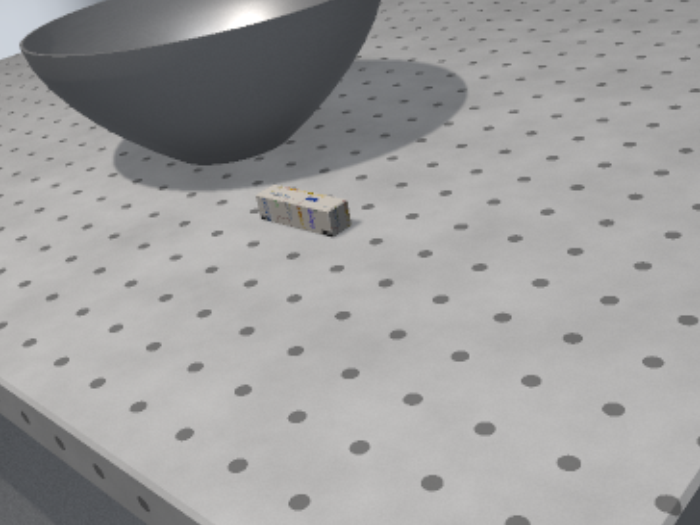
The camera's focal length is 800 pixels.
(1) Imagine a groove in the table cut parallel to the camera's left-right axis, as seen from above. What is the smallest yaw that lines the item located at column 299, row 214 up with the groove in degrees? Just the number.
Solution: 40
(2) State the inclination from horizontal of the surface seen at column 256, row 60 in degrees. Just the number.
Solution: 66
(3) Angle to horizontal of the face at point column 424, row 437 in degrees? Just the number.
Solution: 0
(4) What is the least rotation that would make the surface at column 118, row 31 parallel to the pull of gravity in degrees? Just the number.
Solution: 25
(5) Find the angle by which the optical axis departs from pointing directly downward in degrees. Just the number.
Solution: 62
